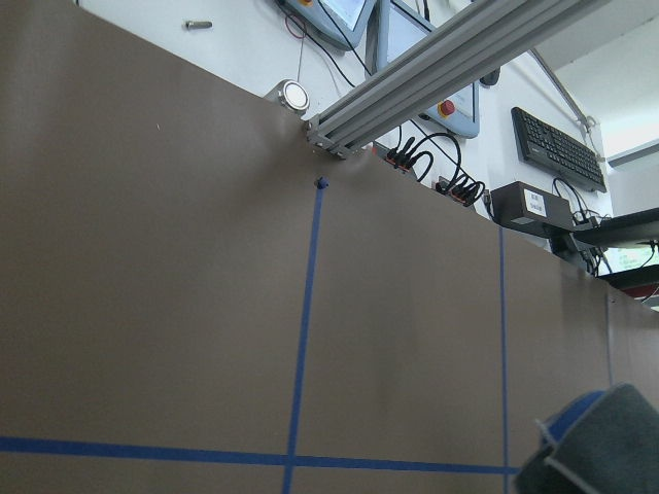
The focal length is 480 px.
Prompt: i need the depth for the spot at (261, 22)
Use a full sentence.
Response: The distance from the camera to the spot at (261, 22) is 670 millimetres.

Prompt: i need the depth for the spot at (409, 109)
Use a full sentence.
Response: The distance from the camera to the spot at (409, 109) is 533 millimetres.

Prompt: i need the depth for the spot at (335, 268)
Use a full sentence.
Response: The distance from the camera to the spot at (335, 268) is 594 millimetres.

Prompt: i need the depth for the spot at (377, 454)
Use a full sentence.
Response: The distance from the camera to the spot at (377, 454) is 612 millimetres.

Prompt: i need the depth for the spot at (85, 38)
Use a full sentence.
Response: The distance from the camera to the spot at (85, 38) is 419 millimetres.

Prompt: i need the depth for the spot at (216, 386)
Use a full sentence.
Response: The distance from the camera to the spot at (216, 386) is 469 millimetres.

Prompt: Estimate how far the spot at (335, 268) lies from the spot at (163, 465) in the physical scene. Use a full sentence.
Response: The real-world distance between the spot at (163, 465) and the spot at (335, 268) is approximately 285 millimetres.

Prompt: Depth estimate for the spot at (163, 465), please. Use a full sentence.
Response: The photo places the spot at (163, 465) at a depth of 426 millimetres.

